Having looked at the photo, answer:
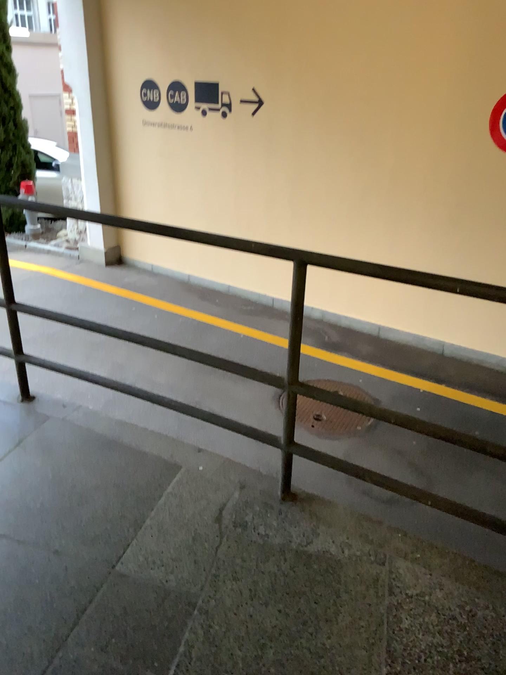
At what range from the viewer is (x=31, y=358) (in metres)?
2.36

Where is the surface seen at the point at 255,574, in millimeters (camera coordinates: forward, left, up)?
(1726, -11, -757)

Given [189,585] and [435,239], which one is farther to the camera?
[435,239]

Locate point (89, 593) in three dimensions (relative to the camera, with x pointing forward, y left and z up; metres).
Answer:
(1.65, 0.48, -0.78)

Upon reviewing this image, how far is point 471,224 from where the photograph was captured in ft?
15.4

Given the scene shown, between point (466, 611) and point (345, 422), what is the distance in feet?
8.31

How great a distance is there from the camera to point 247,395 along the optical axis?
445 centimetres

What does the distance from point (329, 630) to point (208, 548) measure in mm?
459

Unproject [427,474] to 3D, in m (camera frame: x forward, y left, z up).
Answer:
(3.50, -1.10, -0.91)

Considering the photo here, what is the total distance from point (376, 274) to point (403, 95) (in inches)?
148

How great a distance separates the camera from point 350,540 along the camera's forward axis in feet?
6.11

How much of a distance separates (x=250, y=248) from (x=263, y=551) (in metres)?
0.99

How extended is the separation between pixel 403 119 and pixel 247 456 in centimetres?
318

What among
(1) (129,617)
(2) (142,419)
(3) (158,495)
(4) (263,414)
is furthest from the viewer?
(4) (263,414)

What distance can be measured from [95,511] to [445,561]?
1.20 meters

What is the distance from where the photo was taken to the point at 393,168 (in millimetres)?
4949

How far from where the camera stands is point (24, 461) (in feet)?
7.21

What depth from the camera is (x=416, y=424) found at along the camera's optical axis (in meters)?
1.68

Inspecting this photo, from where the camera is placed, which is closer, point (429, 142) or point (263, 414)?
point (263, 414)

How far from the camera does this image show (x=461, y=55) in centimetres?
428

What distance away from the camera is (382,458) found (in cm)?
369

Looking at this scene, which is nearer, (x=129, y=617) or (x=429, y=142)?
(x=129, y=617)

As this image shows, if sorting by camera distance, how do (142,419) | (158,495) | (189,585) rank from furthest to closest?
(142,419)
(158,495)
(189,585)
